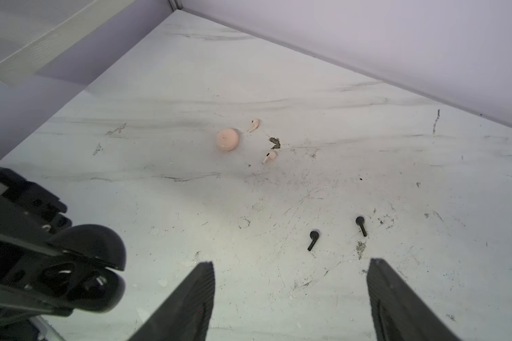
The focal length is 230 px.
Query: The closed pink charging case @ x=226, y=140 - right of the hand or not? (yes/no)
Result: no
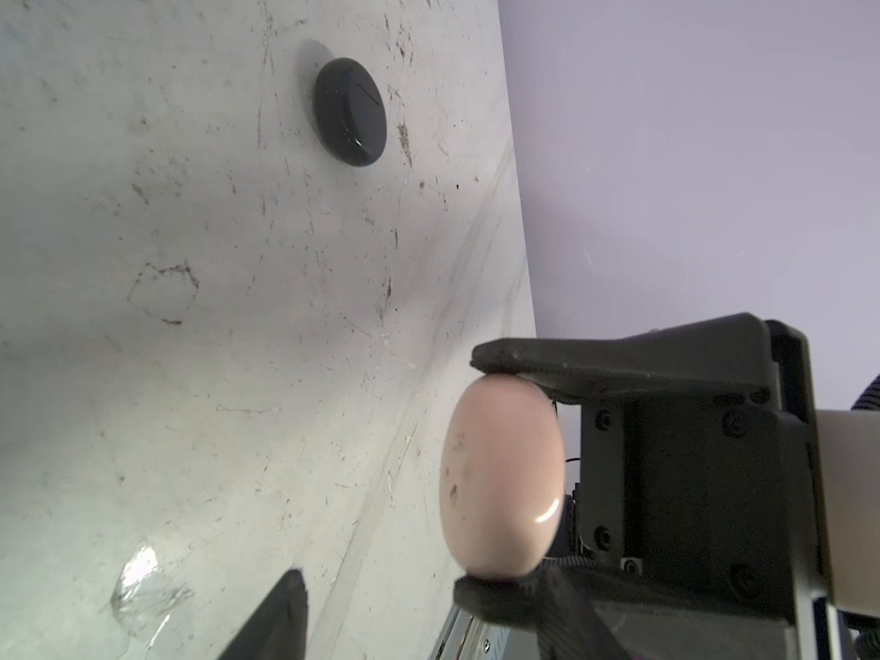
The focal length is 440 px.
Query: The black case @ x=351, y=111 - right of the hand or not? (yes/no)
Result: no
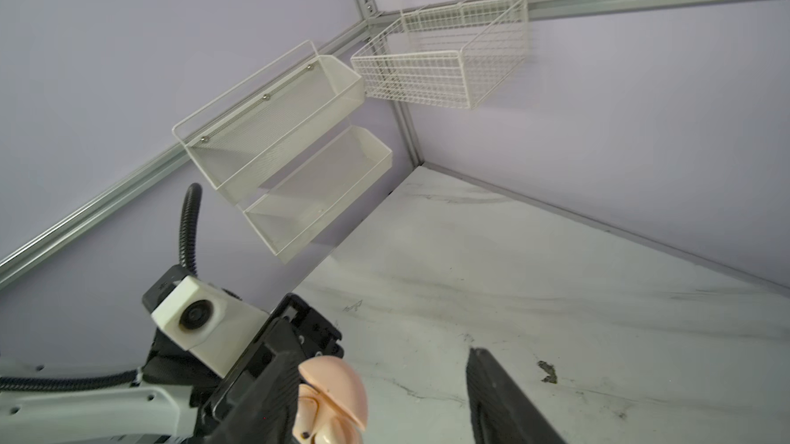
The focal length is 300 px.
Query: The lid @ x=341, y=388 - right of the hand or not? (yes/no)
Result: no
